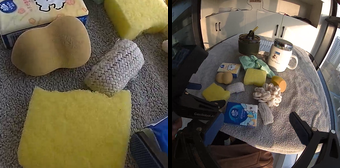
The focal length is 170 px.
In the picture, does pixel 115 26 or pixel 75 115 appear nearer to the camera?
pixel 75 115

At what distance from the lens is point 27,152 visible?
0.296 feet

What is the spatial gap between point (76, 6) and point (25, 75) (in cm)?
7.2

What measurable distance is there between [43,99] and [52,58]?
3.1 cm

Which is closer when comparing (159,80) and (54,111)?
(54,111)

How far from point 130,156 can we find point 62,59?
9.0 cm

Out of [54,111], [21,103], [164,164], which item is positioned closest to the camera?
[164,164]

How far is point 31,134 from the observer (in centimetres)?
9.5

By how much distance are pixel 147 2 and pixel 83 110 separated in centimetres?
12.6

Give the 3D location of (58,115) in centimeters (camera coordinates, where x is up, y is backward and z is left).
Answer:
(-1.9, -10.2, 1.5)

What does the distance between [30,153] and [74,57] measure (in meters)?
0.070

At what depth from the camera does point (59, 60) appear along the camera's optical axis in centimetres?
12.1

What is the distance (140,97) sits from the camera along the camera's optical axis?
143mm

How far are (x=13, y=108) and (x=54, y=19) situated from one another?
0.249 feet

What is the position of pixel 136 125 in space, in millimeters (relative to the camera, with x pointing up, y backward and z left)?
(-33, -134, -43)

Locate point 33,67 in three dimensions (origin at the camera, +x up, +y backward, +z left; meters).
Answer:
(0.012, -0.118, 0.036)

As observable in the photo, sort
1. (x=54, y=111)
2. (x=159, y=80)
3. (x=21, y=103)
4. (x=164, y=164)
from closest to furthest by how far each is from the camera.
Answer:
(x=164, y=164) < (x=54, y=111) < (x=21, y=103) < (x=159, y=80)

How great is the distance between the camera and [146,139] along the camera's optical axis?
10.1 cm

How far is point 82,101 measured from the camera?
0.353ft

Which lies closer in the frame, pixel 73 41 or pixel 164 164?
pixel 164 164

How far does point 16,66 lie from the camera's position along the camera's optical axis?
0.440 feet

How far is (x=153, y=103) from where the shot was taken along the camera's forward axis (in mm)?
143

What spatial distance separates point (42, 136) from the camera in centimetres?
9.5
